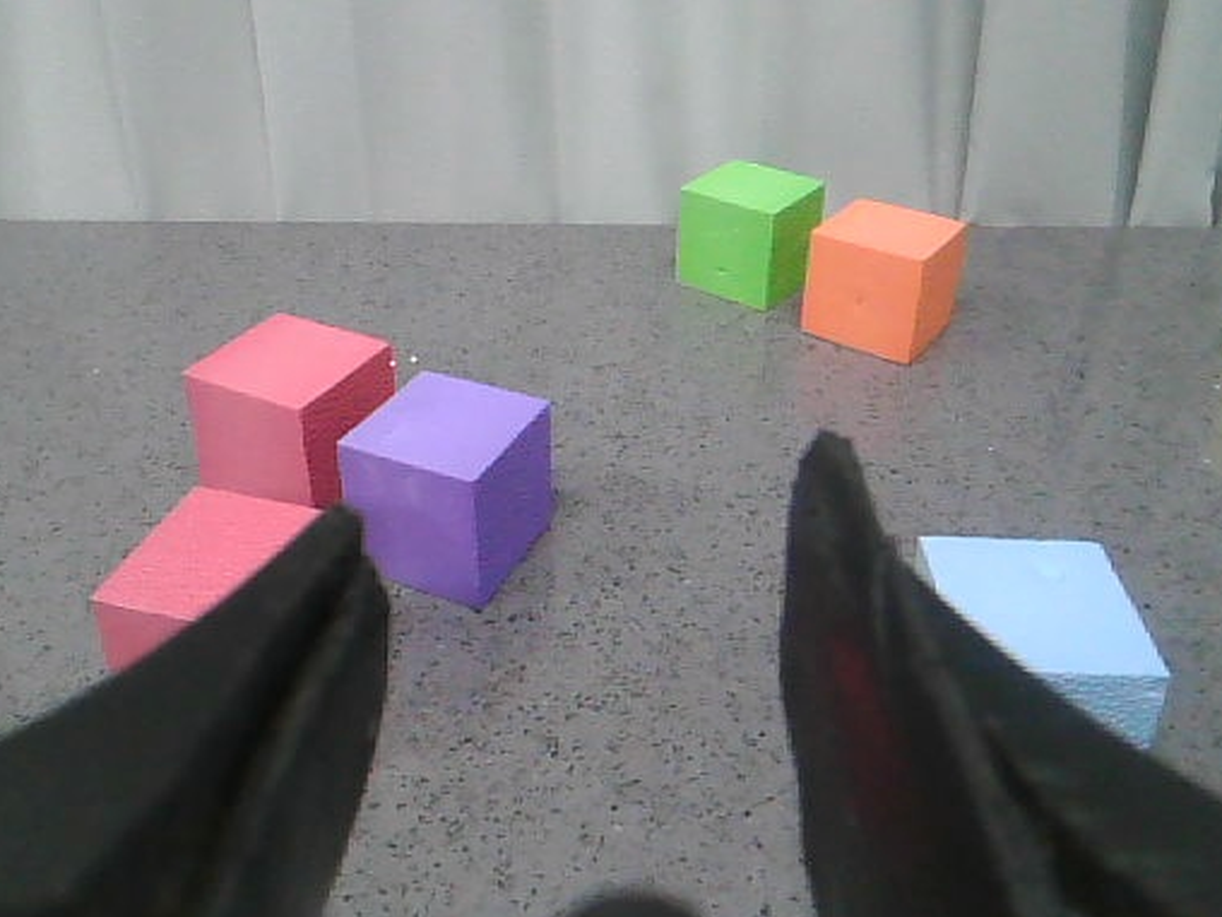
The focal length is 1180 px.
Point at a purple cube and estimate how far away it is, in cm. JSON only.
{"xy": [446, 468], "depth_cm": 43.0}
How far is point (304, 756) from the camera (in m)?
0.09
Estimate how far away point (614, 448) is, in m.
0.55
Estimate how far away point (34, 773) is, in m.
0.07
